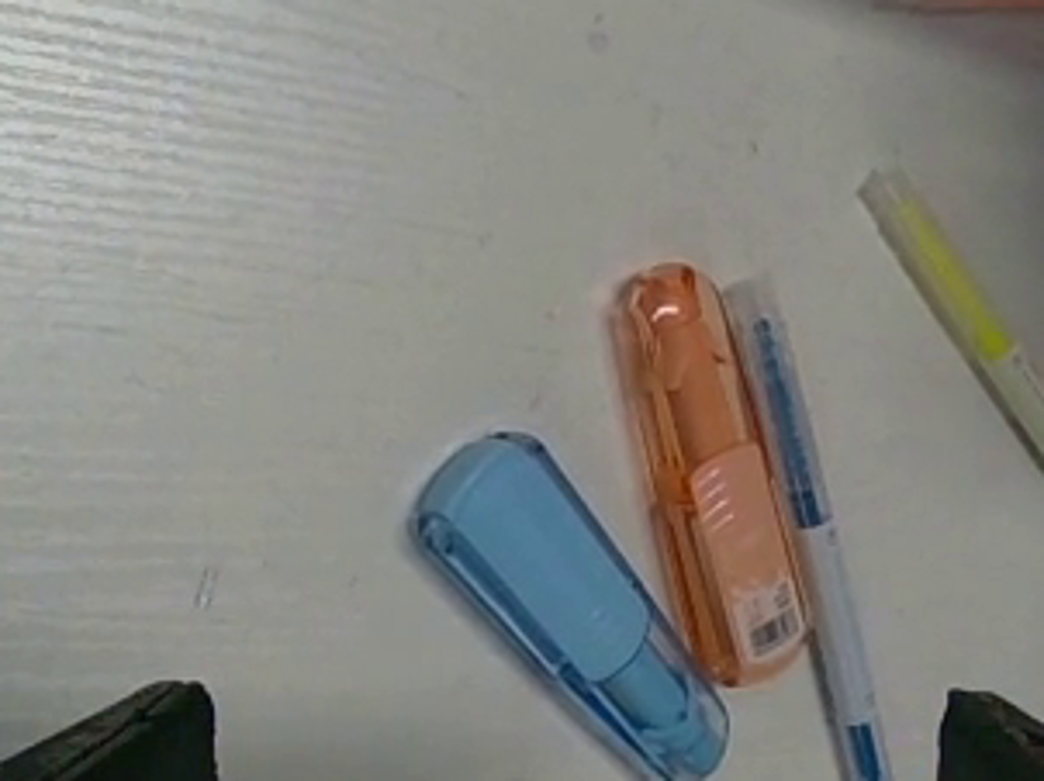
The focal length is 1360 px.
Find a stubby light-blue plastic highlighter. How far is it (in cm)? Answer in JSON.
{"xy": [499, 520], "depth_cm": 23.8}
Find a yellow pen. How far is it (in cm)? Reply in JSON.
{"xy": [907, 222], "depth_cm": 29.7}
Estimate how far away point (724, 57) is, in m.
0.266
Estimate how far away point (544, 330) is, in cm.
25.1
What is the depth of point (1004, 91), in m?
0.312
